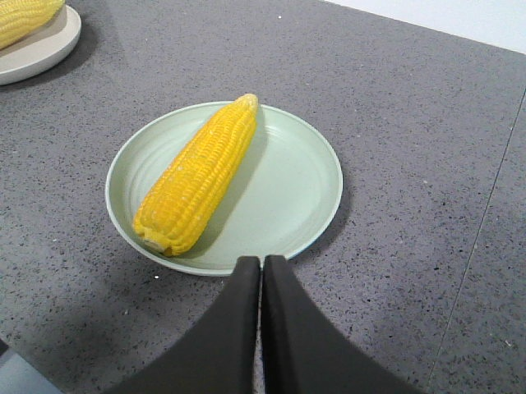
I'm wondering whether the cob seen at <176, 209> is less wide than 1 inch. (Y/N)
N
